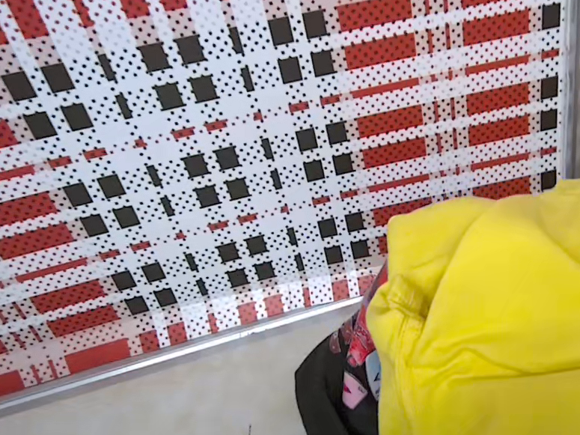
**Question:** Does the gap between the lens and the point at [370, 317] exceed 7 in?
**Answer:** Yes

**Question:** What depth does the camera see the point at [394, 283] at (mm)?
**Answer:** About 347 mm from the camera.

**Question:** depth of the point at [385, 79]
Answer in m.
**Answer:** Depth: 0.477 m.

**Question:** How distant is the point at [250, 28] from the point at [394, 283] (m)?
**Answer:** About 0.249 m, straight-line.

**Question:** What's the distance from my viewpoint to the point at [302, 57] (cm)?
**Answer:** Around 46.6 cm.

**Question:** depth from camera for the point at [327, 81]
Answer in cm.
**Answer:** The depth is 47.9 cm.

